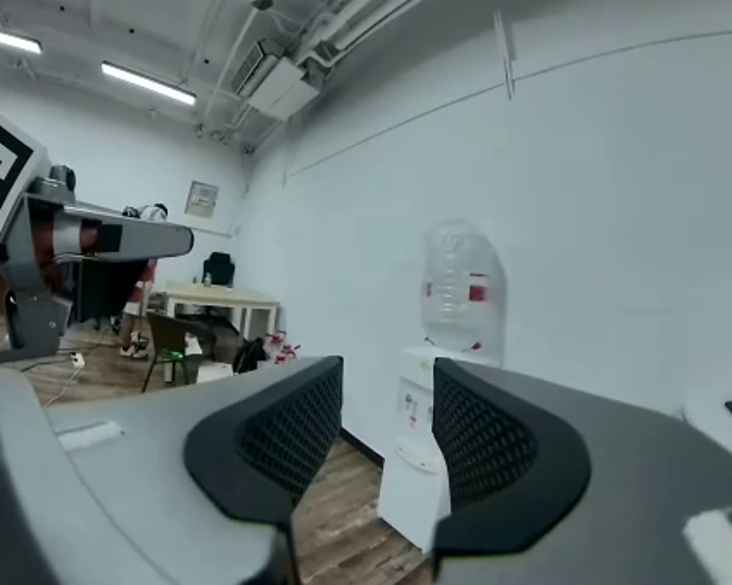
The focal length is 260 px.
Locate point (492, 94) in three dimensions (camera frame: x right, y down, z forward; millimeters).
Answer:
(647, -980, 976)

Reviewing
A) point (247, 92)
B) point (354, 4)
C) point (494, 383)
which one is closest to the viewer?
point (494, 383)

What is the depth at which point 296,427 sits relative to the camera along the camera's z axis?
92mm

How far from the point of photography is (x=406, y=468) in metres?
0.962

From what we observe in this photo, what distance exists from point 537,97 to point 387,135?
100.7cm

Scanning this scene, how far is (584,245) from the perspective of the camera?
2.447 ft

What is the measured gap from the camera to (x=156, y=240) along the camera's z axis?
0.161m

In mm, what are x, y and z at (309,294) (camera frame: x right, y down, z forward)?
(-452, 20, 2113)

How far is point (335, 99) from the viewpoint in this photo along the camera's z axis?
2185 mm

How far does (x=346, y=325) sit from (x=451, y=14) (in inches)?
92.71

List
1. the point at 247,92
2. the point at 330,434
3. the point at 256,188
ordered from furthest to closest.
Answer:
the point at 256,188, the point at 247,92, the point at 330,434

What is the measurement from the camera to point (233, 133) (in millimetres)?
3565

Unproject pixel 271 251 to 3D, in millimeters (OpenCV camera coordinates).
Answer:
(-1067, -440, 2848)

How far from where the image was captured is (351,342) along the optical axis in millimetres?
1683

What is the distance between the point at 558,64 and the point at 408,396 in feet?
5.244

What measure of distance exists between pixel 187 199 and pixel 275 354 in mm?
3370

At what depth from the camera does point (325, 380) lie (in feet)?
0.357

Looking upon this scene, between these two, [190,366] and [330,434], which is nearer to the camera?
[330,434]

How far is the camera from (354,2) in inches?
38.41

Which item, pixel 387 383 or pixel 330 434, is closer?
pixel 330 434

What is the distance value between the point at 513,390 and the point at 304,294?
216.8 cm

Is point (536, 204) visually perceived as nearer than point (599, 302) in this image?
No

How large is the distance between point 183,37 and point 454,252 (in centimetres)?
365.6
